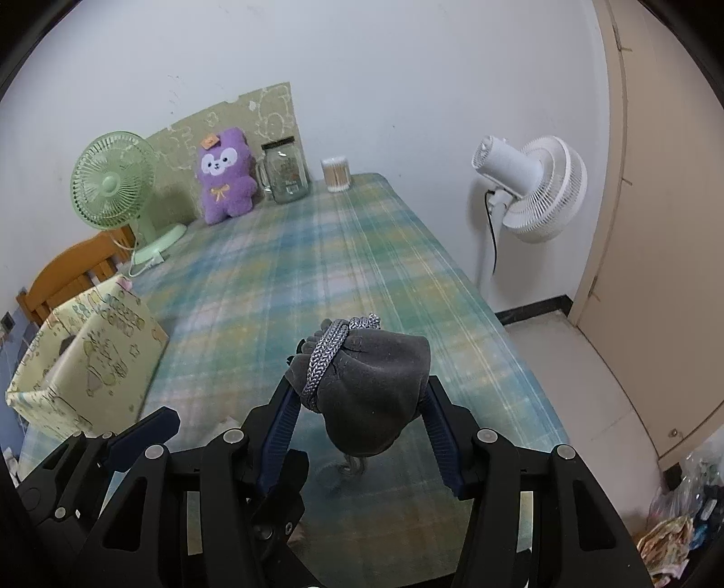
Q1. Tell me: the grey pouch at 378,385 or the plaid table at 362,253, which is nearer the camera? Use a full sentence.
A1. In this photo, of the grey pouch at 378,385 and the plaid table at 362,253, the one closer to the camera is the grey pouch.

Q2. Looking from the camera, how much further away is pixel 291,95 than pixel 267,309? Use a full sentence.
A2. How much farther pixel 291,95 is than pixel 267,309 from the camera: 20.6 cm.

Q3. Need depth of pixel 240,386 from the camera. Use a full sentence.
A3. Relative to the camera, pixel 240,386 sits at a depth of 20.9 cm.

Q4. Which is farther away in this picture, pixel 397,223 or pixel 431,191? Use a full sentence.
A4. Of pixel 397,223 and pixel 431,191, the more remote from the camera is pixel 431,191.

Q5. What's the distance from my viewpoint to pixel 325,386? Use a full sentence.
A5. By my estimate, pixel 325,386 is 10.0 cm from the camera.

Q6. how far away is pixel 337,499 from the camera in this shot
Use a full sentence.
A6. Pixel 337,499 appears at a camera distance of 13.5 cm.

